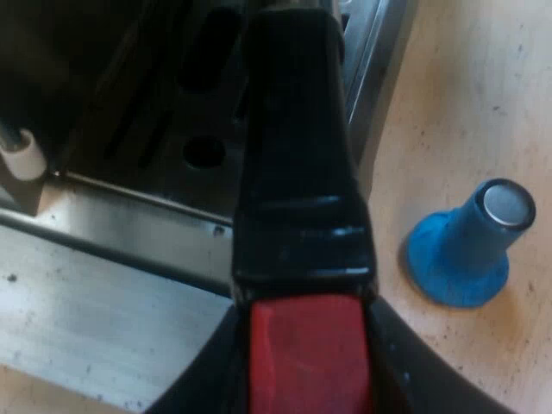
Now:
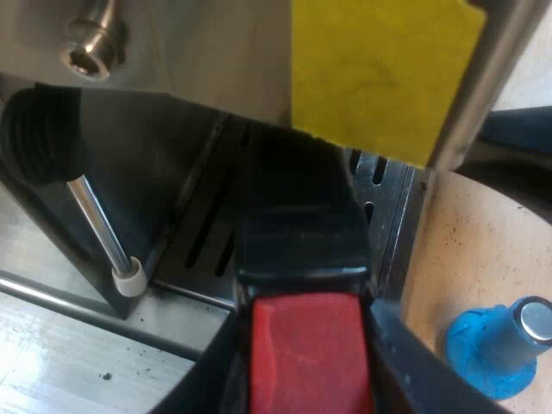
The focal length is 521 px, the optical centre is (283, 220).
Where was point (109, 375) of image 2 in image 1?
[13, 277]
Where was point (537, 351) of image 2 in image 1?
[507, 242]
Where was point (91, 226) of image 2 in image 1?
out of view
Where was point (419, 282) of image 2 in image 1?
[381, 188]
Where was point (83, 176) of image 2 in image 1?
out of view
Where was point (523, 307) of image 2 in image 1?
[486, 192]
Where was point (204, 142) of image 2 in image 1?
[129, 22]
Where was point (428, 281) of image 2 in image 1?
[391, 187]
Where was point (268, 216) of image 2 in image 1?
moved
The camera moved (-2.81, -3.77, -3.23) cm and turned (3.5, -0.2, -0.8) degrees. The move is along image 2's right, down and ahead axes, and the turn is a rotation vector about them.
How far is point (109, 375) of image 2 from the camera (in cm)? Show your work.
Same point in image 1: (13, 277)
Lens distortion: small
Without the rotation = (13, 277) rotated by (-3.5, 0.2, 0.8) degrees = (12, 306)
Disparity in x = 12 - 109 = -97 px
Pixels from centre = 12 - 283 = -271 px
Depth = (focal length × move right - pixels from centre × move ahead) / disparity = (521 × (-2.81) - (-271) × (-3.23)) / (-97) = (-1464.01 - 875.33) / (-97) = -2339.34 / (-97) = 24.1 cm
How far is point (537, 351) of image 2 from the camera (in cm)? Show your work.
Same point in image 1: (507, 242)
Lens distortion: small
Without the rotation = (507, 242) rotated by (-3.5, 0.2, 0.8) degrees = (510, 277)
Disparity in y = 277 - 351 = -74 px
Pixels from centre = 277 - 220 = 57 px
Depth = (focal length × move down - pixels from centre × move ahead) / disparity = (521 × (-3.77) - 57 × (-3.23)) / (-74) = (-1964.17 - (-184.11)) / (-74) = -1780.06 / (-74) = 24.1 cm
